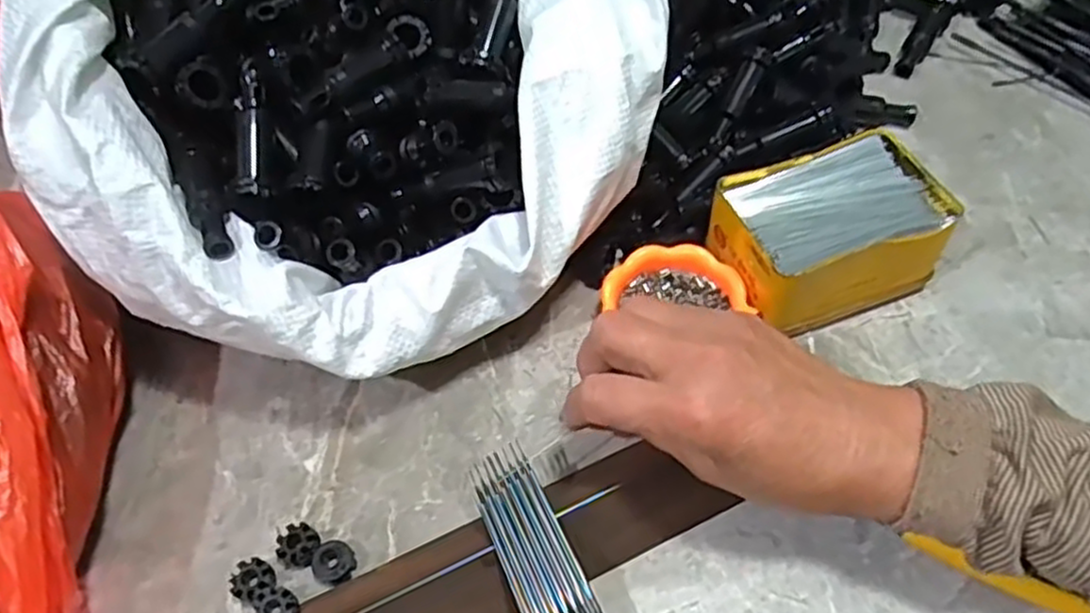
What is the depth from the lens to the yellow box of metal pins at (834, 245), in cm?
40.9
